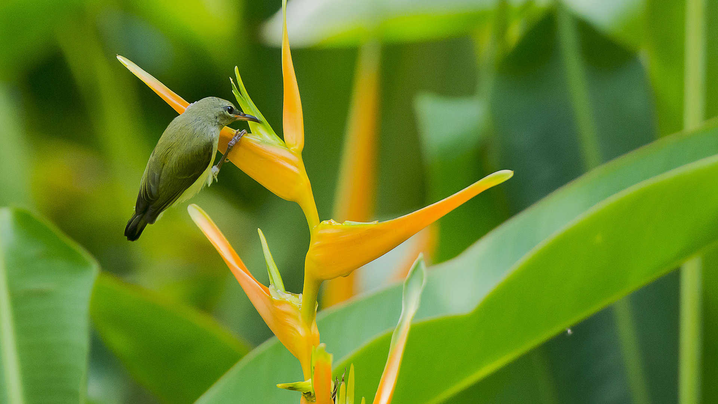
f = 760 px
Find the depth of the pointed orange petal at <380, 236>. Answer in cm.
It's roughly 35.4 centimetres from the lens.
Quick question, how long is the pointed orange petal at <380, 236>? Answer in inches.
I'd guess 4.1 inches.
